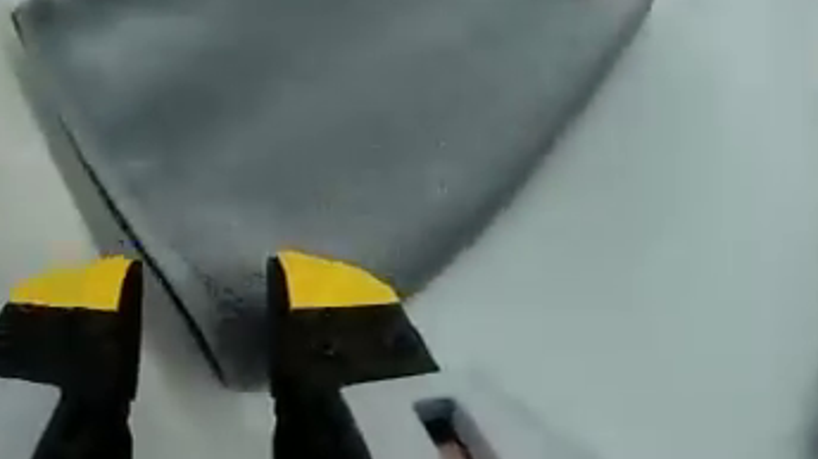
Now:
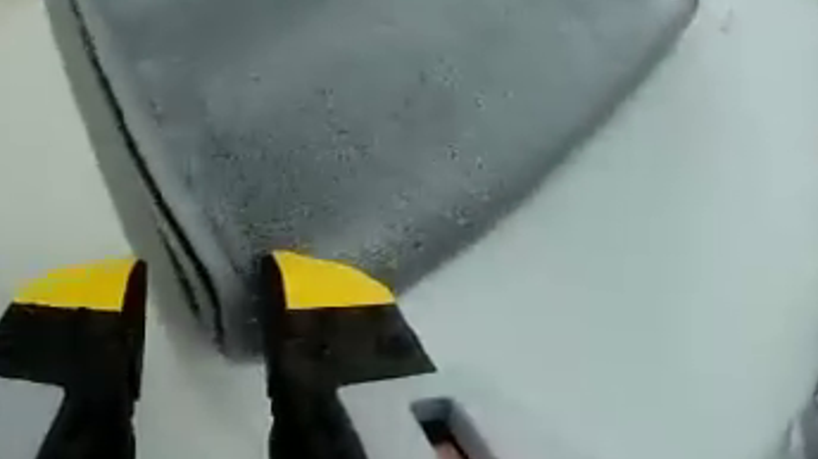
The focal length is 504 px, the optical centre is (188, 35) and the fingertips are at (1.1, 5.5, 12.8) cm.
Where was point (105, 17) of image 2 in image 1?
[88, 120]
